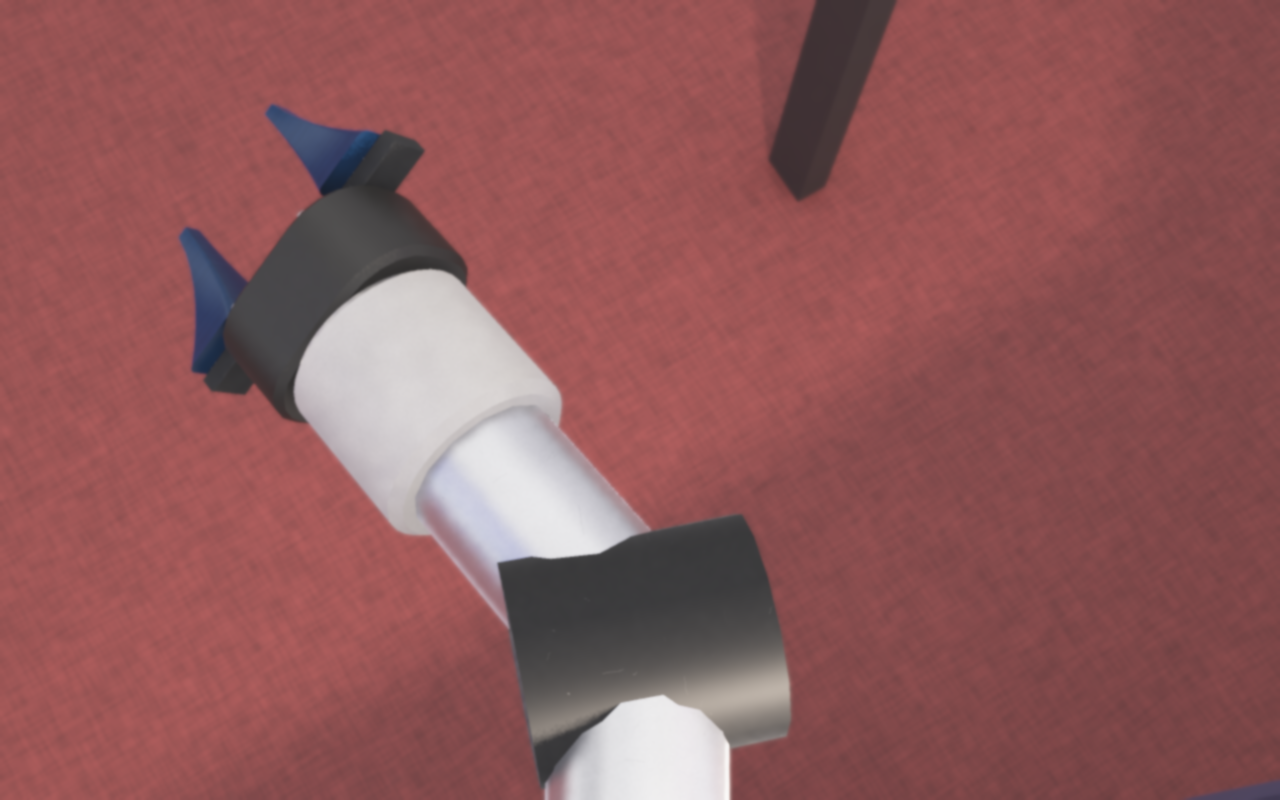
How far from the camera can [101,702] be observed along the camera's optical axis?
56.65 inches

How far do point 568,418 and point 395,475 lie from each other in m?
1.082

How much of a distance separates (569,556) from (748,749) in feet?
3.478

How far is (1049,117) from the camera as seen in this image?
5.422 feet

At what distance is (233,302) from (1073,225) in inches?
48.77

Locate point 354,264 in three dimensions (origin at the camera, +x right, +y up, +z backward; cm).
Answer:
(-7.9, 3.7, -47.1)

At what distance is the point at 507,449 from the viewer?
45.1 cm

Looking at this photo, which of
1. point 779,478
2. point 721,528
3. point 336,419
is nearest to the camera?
point 721,528

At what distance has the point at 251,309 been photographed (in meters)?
0.486

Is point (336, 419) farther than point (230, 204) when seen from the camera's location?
No

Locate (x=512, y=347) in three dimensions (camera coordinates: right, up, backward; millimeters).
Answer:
(-35, 15, -474)

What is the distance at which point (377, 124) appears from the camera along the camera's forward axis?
1611mm

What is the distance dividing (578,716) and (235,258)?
47.97 inches

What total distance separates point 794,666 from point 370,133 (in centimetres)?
106.0

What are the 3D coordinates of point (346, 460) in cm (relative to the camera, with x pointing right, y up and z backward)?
(-8.1, -1.7, -47.2)

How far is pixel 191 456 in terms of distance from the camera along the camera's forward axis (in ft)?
4.941

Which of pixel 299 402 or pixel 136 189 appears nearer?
pixel 299 402

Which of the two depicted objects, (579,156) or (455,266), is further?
(579,156)

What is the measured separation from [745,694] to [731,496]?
1102 millimetres

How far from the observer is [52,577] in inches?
57.78

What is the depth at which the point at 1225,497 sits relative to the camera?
154.9 cm

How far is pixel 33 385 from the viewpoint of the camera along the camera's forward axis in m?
1.517

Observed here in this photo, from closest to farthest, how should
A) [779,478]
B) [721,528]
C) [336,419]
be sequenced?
[721,528]
[336,419]
[779,478]
